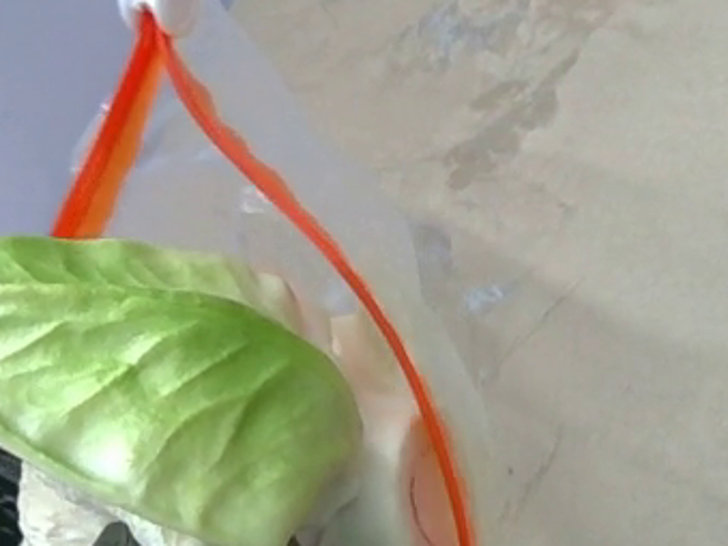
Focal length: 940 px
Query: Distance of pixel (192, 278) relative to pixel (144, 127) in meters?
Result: 0.059 metres
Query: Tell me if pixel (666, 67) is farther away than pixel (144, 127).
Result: yes
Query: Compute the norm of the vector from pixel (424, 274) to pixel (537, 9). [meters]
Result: 0.128 metres
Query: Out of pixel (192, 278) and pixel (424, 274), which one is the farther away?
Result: pixel (424, 274)
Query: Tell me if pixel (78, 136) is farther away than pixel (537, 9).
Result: yes
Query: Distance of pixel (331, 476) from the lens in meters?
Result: 0.126 metres
